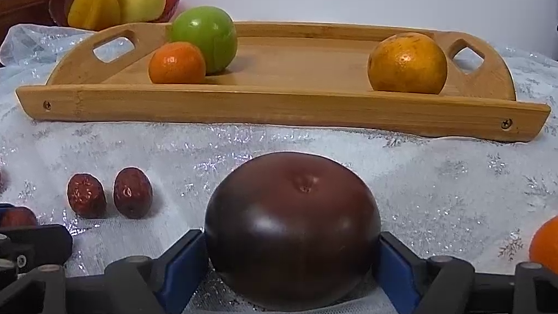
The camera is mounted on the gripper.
Is the dark purple round fruit located at <291, 225> wider than 11 centimetres across? Return JSON.
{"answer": false}
Does moving the wooden tray located at <291, 73> to where the dark purple round fruit located at <291, 225> is mean moving it farther from the camera or closer to the camera? Return JSON.
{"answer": "closer"}
Moving the green apple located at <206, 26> toward the dark purple round fruit located at <291, 225>: is that a move to the left or to the right in this view? Return JSON.
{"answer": "right"}
